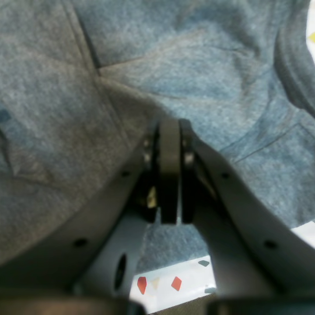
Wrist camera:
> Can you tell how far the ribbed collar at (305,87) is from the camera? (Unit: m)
roughly 0.173 m
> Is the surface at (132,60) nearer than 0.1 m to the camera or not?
no
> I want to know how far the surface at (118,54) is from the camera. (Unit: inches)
roughly 7.2 in
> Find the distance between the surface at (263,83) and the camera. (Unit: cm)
roughly 18.0 cm
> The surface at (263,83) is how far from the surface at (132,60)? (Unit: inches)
roughly 4.0 in
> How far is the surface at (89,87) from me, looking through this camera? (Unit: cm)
roughly 17.5 cm
